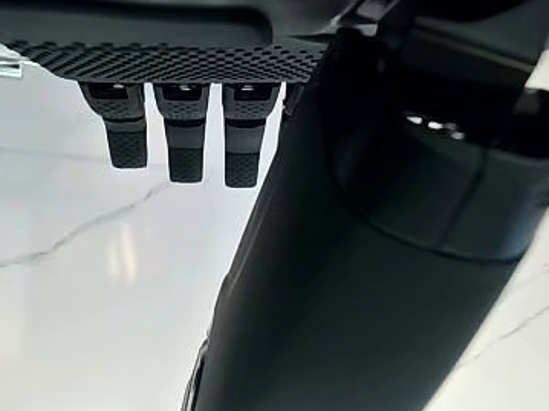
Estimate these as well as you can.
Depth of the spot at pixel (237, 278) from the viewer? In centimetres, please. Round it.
Approximately 7 centimetres
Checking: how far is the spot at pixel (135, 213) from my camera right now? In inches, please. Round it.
Approximately 27 inches
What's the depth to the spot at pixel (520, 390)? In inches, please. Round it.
Approximately 40 inches
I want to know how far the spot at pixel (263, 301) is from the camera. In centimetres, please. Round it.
Approximately 6 centimetres
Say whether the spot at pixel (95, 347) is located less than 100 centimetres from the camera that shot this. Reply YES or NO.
YES
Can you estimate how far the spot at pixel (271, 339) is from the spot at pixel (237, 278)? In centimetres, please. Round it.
Approximately 1 centimetre
